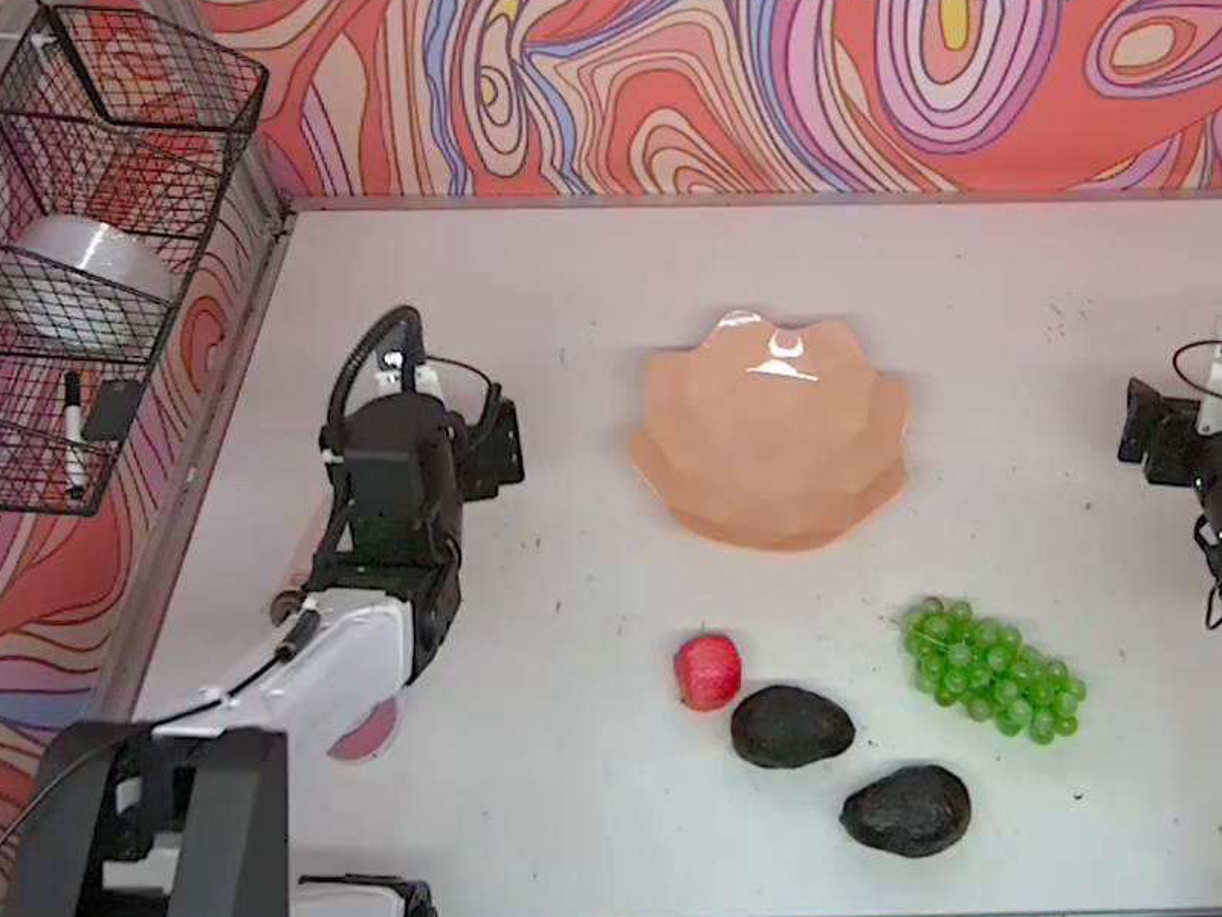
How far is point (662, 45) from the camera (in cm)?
112.8
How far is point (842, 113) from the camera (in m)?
1.204
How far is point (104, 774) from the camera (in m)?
0.443
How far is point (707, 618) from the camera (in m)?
0.928
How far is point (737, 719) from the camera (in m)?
0.842
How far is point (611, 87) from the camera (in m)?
1.171
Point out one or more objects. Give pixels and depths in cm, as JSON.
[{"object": "green fake grape bunch", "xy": [984, 670], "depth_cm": 85.2}, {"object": "red fake strawberry", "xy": [709, 671], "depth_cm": 84.9}, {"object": "dark fake avocado", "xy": [778, 726], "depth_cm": 82.1}, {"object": "silver tape roll", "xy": [87, 251], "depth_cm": 75.3}]
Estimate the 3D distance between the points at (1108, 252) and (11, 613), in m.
1.048
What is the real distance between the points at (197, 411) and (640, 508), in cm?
47.9
